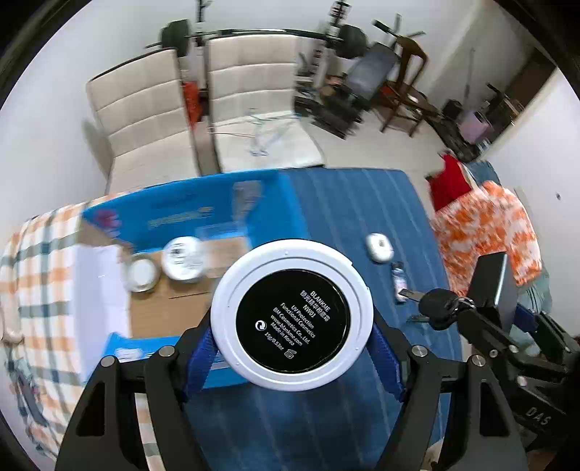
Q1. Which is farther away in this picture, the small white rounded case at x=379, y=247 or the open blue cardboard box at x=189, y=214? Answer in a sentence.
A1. The small white rounded case is farther.

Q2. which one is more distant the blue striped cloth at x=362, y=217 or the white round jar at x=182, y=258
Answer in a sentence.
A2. My answer is the blue striped cloth.

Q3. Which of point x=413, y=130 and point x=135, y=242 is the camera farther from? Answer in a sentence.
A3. The farther one is point x=413, y=130.

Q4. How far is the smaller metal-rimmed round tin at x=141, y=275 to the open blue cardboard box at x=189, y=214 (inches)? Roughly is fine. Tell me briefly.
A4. Roughly 5 in in a straight line.

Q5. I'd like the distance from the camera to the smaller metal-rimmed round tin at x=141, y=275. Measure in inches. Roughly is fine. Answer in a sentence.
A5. It's roughly 11 in from the lens.

